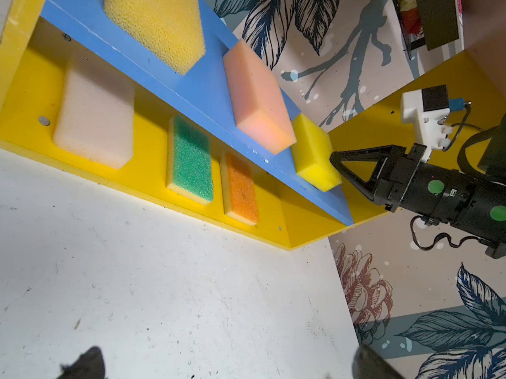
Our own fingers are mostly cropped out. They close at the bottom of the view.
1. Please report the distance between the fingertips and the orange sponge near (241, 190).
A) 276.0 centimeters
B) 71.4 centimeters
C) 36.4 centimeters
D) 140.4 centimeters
C) 36.4 centimeters
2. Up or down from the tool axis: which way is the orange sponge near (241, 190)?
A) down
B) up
A) down
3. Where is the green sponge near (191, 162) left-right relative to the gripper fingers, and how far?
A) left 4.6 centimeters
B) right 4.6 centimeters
A) left 4.6 centimeters
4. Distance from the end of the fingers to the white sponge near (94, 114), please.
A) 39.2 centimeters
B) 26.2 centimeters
B) 26.2 centimeters
